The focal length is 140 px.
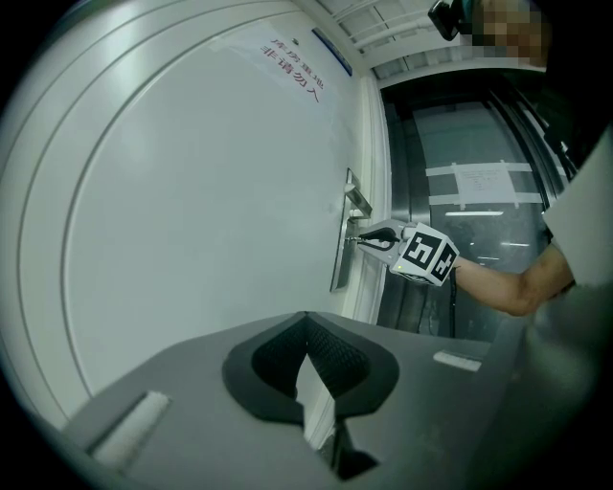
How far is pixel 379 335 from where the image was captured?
0.07 metres

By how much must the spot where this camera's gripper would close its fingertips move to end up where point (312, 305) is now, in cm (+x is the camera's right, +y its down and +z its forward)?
(0.4, 7.9, 17.6)

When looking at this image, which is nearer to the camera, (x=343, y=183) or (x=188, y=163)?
(x=188, y=163)

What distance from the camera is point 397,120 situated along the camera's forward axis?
71.4 centimetres

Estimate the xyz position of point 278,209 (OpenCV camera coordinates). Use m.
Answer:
(-0.045, -0.052, 0.219)

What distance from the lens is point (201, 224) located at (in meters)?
0.14

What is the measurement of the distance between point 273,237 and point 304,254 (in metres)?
0.07

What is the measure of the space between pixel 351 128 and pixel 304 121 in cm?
25.0

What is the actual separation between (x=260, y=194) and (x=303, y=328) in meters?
0.18

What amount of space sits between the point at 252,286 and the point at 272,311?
0.06 m

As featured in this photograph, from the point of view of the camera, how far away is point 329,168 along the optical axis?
31.2 centimetres

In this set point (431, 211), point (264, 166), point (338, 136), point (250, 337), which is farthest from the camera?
point (431, 211)

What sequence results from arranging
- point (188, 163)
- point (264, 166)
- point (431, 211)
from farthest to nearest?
point (431, 211) → point (264, 166) → point (188, 163)

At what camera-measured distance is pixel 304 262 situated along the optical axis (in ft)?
0.87

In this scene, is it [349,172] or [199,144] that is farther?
[349,172]

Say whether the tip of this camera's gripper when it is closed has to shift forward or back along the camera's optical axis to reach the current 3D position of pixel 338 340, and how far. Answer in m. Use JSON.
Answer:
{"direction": "back", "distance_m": 0.040}

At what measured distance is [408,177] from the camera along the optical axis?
69.8 centimetres

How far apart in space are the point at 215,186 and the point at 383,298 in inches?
26.95

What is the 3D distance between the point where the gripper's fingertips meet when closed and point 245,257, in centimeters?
12.2

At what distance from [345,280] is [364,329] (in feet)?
0.98

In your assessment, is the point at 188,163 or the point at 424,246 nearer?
the point at 188,163

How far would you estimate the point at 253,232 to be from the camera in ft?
0.63

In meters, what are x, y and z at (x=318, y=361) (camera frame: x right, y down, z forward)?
(0.008, 0.085, 0.086)

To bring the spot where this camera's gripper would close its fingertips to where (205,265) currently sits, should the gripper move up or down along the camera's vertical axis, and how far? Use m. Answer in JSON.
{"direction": "up", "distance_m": 0.026}

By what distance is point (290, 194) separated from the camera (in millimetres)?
235

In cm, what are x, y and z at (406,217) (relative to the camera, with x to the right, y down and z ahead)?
(50.3, -12.4, 64.0)

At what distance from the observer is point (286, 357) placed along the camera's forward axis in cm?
7.9
